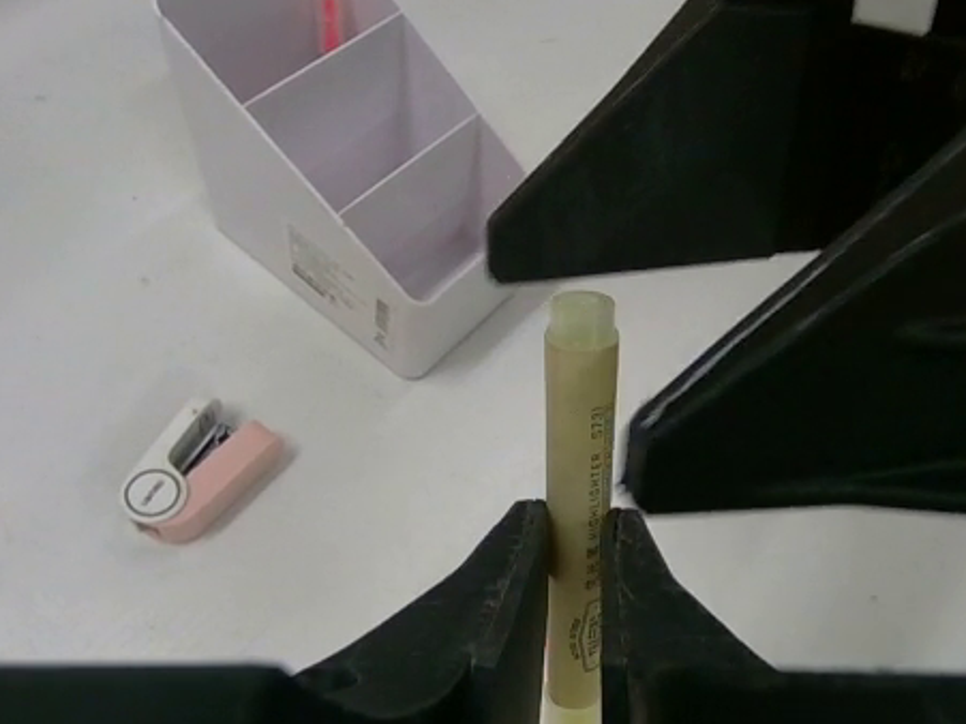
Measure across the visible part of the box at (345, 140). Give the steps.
Real span: about 13.8 cm
Edges: (225, 231), (442, 67)
Apparent span = sqrt((442 - 225)^2 + (231 - 67)^2) = 272 px
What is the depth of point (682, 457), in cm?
9.5
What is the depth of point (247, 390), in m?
0.400
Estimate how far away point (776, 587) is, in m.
0.421
